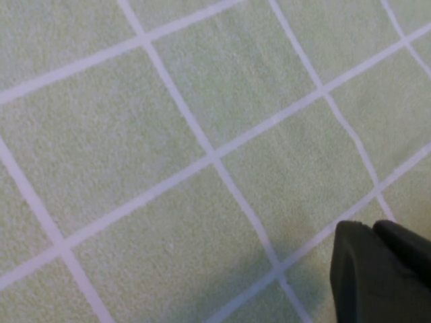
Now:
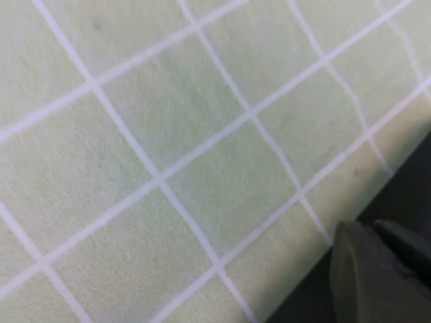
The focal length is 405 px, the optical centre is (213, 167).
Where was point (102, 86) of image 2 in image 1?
[153, 42]
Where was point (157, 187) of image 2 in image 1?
[211, 166]
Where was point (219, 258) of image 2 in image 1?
[280, 260]
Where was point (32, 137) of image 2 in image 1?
[67, 91]
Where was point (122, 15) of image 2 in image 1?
out of view
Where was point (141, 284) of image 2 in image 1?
[185, 284]
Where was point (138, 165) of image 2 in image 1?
[189, 138]
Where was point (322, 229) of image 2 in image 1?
hidden
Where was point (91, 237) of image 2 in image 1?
[128, 218]
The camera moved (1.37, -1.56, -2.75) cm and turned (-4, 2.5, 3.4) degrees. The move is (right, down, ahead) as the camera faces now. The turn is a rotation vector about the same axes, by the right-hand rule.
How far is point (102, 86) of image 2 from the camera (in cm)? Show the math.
Same point in image 1: (153, 42)
Lens distortion: small
Without the rotation = (153, 42) rotated by (4, -2.5, -3.4) degrees = (125, 14)
Disparity in y = 14 - 86 = -72 px
Pixels from centre = 14 - 167 = -153 px
Depth = (focal length × move down - pixels from centre × move ahead) / disparity = (405 × (-1.56) - (-153) × (-2.75)) / (-72) = (-631.8 - 420.75) / (-72) = -1052.55 / (-72) = 14.6 cm
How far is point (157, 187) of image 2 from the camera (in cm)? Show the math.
Same point in image 1: (211, 166)
Lens distortion: small
Without the rotation = (211, 166) rotated by (4, -2.5, -3.4) degrees = (192, 138)
Disparity in y = 138 - 187 = -49 px
Pixels from centre = 138 - 167 = -29 px
Depth = (focal length × move down - pixels from centre × move ahead) / disparity = (405 × (-1.56) - (-29) × (-2.75)) / (-49) = (-631.8 - 79.75) / (-49) = -711.55 / (-49) = 14.5 cm
